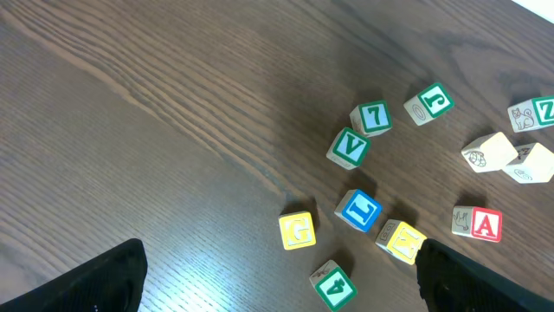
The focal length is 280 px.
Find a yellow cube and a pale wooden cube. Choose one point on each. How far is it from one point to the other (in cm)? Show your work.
Yellow cube: pixel (295, 222), depth ≈ 26.3 cm
Pale wooden cube: pixel (489, 152), depth ≈ 28.0 cm
Gap in the image plane ≈ 20.7 cm
Depth gap = 28.0 - 26.3 = 1.7 cm
Total distance = sqrt(gap in the image plane^2 + depth gap^2) = sqrt(20.7^2 + 1.7^2) = 20.8 cm
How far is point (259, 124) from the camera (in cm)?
30.6
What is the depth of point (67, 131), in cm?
29.7
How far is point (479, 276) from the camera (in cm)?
6.8
